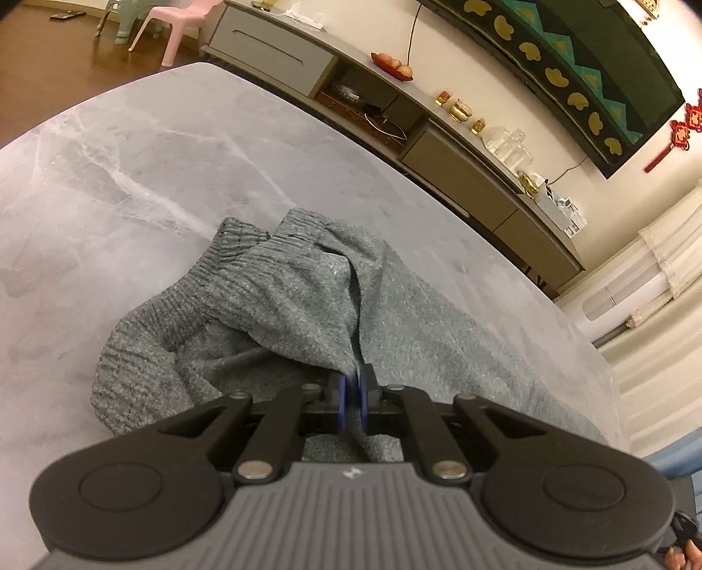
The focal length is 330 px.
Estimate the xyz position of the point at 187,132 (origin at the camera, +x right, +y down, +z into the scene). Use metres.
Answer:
(-0.178, -0.181, 0.286)

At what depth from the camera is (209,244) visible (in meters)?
0.234

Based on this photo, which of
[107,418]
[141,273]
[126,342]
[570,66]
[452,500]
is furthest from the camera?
[570,66]

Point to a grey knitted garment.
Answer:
(272, 298)

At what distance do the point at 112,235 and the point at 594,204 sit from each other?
2174 mm

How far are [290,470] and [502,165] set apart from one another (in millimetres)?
1644

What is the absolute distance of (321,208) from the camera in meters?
0.337

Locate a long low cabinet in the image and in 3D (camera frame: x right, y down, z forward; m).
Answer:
(395, 101), at (0.191, -0.956, 1.366)

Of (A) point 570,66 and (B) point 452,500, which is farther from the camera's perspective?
(A) point 570,66

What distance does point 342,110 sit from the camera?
125.6cm

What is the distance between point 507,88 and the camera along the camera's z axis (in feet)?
4.134

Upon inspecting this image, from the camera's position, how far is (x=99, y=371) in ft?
0.409

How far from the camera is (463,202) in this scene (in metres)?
1.406

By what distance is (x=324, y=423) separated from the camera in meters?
0.094

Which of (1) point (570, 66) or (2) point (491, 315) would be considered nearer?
(2) point (491, 315)

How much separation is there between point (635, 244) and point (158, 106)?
2175mm

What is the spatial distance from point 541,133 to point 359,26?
1.070 meters

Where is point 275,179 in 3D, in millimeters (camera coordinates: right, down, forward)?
(-82, -128, 323)

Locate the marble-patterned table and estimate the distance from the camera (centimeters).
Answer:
[153,145], 25.1 centimeters

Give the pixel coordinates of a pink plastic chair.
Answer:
(175, 26)

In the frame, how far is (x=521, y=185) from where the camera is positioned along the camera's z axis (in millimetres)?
1488
